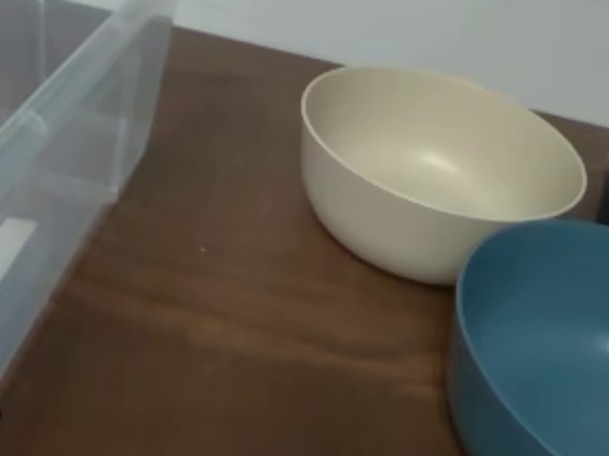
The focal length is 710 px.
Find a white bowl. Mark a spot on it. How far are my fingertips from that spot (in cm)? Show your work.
Where the fingertips would meet: pixel (319, 407), depth ≈ 9.5 cm
White bowl: pixel (437, 162), depth ≈ 48.8 cm
Forward = object depth - fingertip depth = 48.8 - 9.5 = 39.3 cm
Right of the fingertips ≈ 8.0 cm
Down from the fingertips ≈ -2.5 cm
Straight-line distance = sqrt(forward^2 + right^2 + down^2) = sqrt(39.3^2 + 8.0^2 + (-2.5)^2) = 40.2 cm
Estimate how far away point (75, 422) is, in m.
0.275
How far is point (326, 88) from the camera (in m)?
0.440
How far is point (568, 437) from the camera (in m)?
0.315
